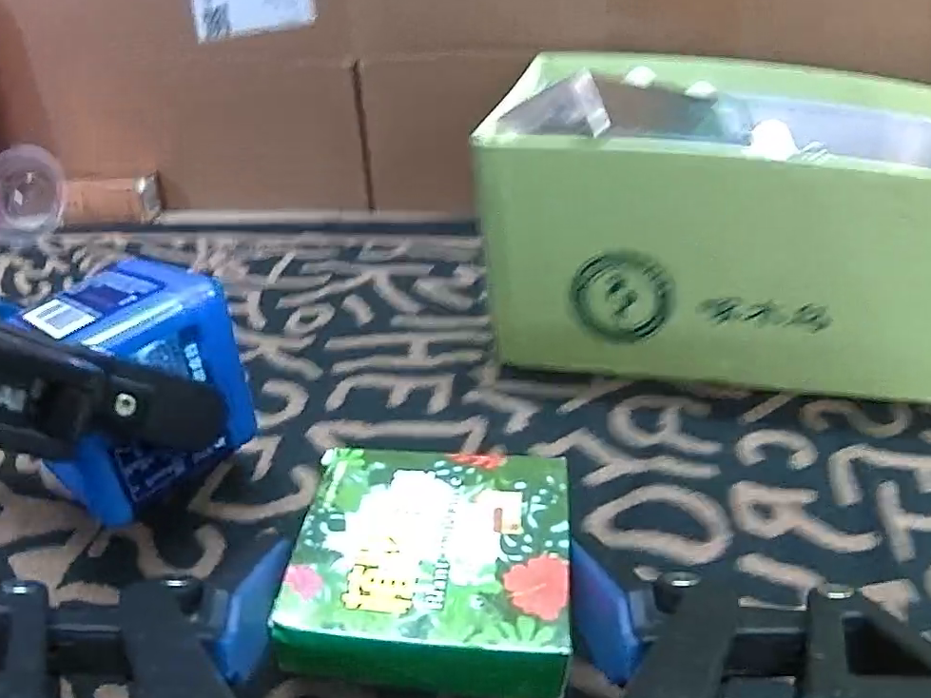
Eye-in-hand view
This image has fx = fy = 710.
**Which way should the camera turn, left or right, for the green box at (812, 292) to leave the frame before whatever is at the centre of the current view does?**
left

**Which side of the green box at (812, 292) do I nudge, right or left, so it ends up closer to the middle of the image?**
right

